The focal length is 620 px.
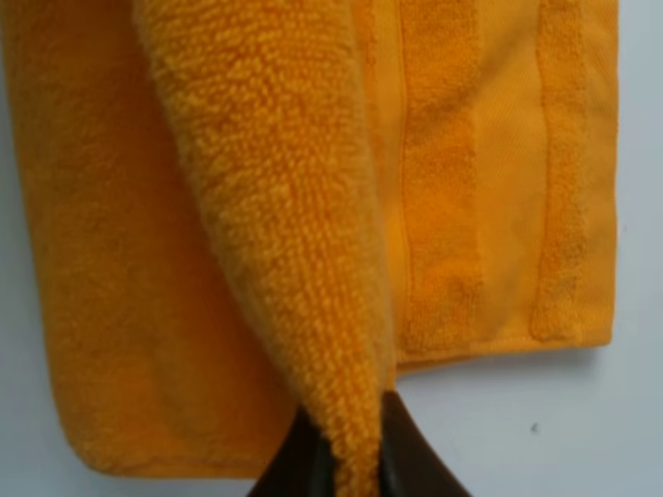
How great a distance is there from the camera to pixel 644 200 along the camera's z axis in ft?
0.836

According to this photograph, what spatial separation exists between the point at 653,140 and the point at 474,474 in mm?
151

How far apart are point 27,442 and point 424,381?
0.139 meters

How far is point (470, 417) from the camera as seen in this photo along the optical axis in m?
0.246

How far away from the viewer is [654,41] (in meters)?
0.246

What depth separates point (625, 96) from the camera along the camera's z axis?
0.802 feet

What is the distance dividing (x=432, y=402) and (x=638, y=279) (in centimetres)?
10.1

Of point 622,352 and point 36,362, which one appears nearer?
point 36,362

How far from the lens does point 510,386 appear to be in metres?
0.249

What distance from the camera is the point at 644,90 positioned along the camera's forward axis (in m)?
0.247

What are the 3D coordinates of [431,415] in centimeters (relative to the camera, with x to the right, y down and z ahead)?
(3.9, 6.3, 24.2)

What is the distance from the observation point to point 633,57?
0.243m

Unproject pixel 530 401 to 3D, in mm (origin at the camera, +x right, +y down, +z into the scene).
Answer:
(81, 60, 253)

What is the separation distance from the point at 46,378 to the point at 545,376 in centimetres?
18.5

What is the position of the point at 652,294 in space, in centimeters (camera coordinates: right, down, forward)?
(13.4, 1.7, 26.2)

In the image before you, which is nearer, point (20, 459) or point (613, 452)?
point (20, 459)

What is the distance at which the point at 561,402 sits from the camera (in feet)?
0.844

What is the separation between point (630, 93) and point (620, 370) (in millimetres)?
112

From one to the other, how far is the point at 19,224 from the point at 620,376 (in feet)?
0.773

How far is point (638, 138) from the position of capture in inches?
9.82
